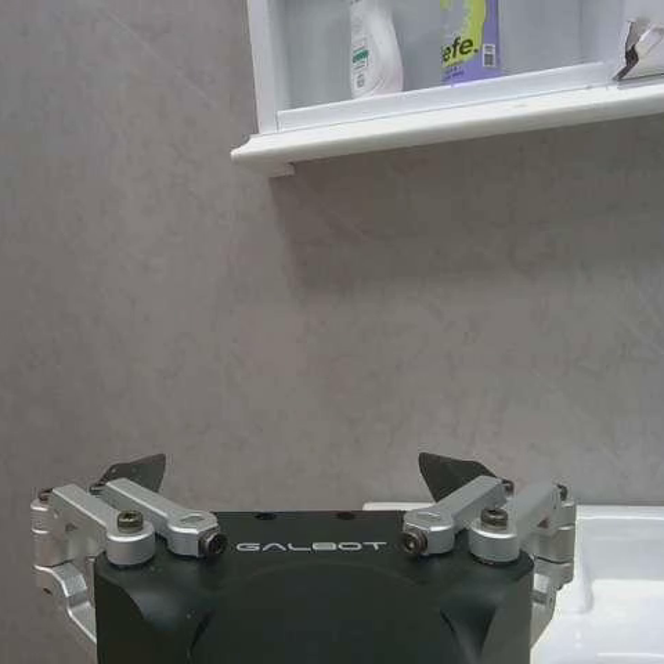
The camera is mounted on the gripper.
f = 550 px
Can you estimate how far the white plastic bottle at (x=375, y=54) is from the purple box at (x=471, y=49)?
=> 0.077 meters.
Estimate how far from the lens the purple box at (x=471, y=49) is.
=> 0.431 meters.
